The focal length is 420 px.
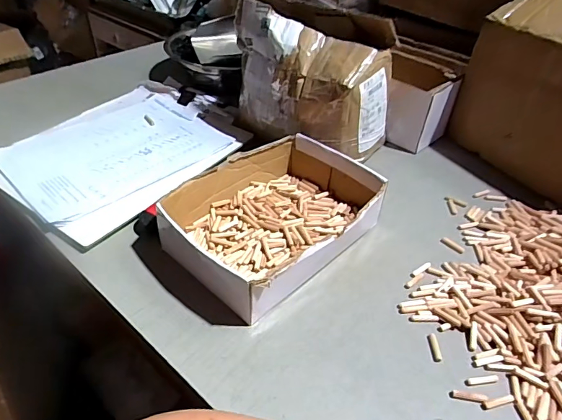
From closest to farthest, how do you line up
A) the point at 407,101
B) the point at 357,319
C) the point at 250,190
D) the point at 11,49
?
1. the point at 357,319
2. the point at 250,190
3. the point at 407,101
4. the point at 11,49

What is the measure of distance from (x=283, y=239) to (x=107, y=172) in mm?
275

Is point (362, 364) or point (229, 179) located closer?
point (362, 364)

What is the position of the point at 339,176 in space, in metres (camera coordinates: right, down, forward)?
(0.078, -0.044, 0.571)

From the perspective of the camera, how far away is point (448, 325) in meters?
0.43

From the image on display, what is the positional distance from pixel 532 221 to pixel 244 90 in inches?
17.72

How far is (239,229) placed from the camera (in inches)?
19.97

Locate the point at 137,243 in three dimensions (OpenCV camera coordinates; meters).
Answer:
(-0.173, 0.040, 0.500)

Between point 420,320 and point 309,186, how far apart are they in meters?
0.24

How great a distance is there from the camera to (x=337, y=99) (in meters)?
0.56

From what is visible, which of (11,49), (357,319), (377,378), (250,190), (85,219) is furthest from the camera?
(11,49)

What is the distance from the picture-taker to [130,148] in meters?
0.64

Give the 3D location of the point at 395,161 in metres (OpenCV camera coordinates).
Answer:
(0.183, -0.077, 0.680)

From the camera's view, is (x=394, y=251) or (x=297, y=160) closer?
(x=394, y=251)

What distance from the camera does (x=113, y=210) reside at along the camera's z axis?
1.703ft

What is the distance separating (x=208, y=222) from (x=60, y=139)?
31.7cm

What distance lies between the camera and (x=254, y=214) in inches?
20.70

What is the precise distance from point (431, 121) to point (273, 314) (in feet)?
1.41

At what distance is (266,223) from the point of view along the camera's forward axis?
1.698ft

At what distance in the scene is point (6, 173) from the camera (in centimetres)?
56.5

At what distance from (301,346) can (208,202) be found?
21.9 cm

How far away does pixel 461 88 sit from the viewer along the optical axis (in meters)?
0.71
